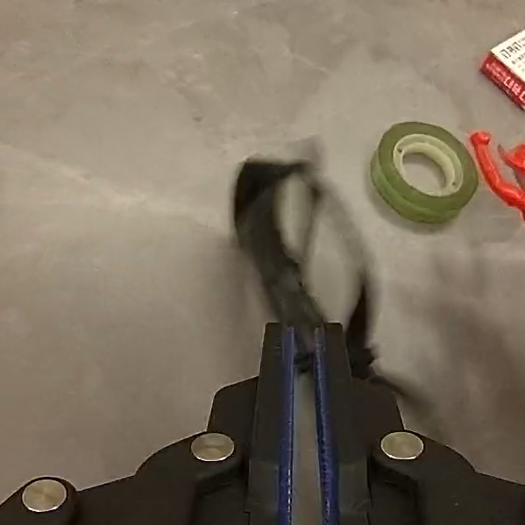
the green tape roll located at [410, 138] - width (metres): 0.05
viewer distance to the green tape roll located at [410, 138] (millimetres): 241
